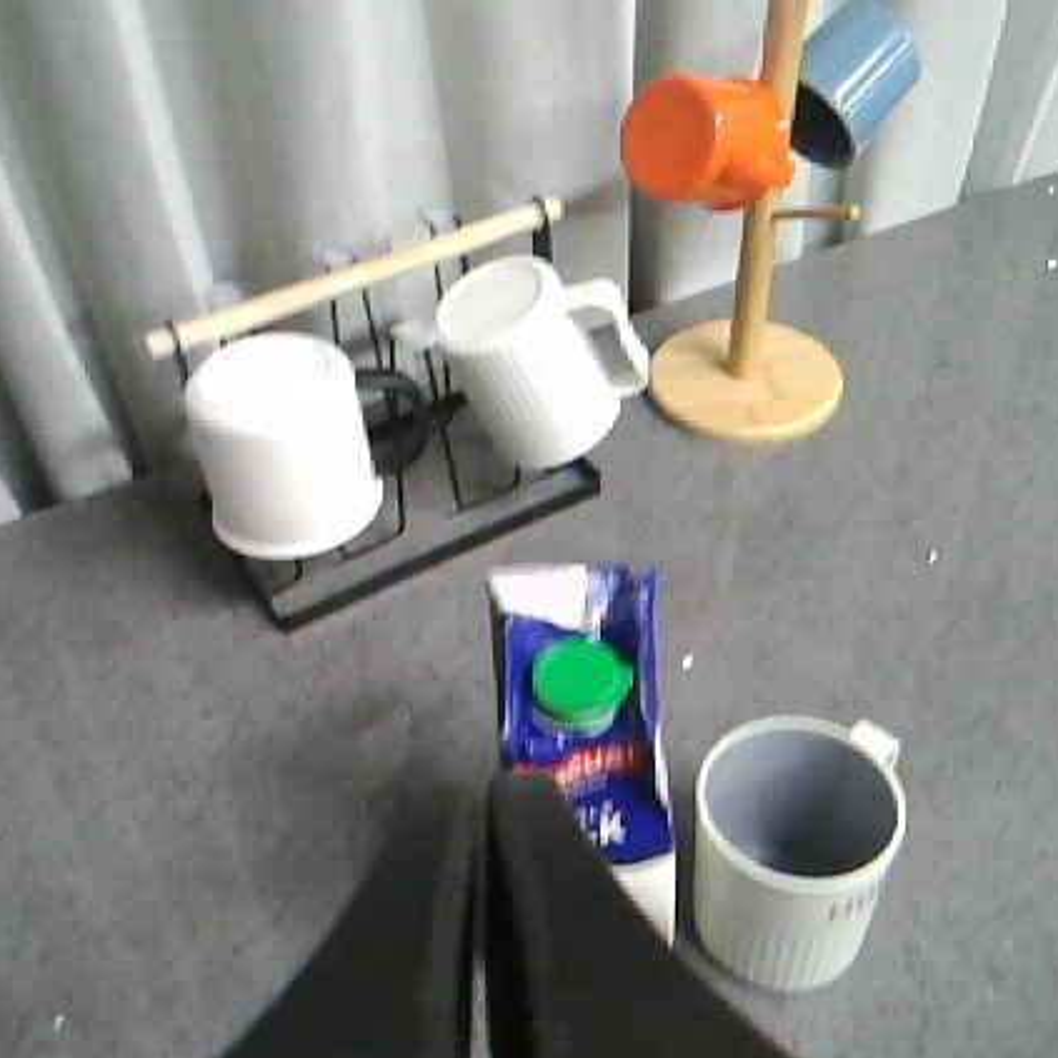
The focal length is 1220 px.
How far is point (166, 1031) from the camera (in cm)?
54.9
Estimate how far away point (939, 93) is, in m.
0.903
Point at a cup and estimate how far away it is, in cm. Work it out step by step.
Location: (799, 794)
Endpoints: (795, 989), (802, 719)
Size in the image = √((802 − 795)² + (989 − 719)²) = 270 px
Actual size ≈ 11.8 cm
Distance = focal length × actual size ÷ size in the image = 1220 × 11.8 ÷ 270 = 53.3 cm
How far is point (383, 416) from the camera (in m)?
0.792
